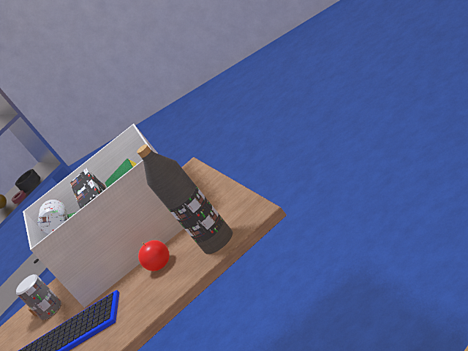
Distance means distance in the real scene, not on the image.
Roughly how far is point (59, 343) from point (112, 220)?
0.337m

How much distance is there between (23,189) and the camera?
4.353m

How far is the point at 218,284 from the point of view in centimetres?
398.7

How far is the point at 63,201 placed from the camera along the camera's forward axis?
282.1cm

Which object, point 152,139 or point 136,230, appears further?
point 152,139

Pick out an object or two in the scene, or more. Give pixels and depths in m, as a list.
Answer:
- jar [51, 216]: 2.653 m
- can [39, 297]: 2.665 m

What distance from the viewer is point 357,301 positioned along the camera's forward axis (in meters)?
3.318

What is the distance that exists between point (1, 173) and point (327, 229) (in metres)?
3.231

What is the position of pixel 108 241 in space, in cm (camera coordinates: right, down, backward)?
(-32.6, 17.2, -257.6)

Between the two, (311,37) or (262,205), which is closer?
(262,205)

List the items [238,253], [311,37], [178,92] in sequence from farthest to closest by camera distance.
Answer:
[178,92]
[311,37]
[238,253]

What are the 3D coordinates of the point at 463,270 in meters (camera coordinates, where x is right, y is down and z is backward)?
(0.719, 0.299, -3.106)

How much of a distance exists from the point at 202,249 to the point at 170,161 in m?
0.244

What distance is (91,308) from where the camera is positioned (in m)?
2.542

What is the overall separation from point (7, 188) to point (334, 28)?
246.2 centimetres

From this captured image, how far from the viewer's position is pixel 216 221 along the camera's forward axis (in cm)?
239.0

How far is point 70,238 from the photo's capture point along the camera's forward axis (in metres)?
2.547

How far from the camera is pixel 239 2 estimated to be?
573.7 centimetres
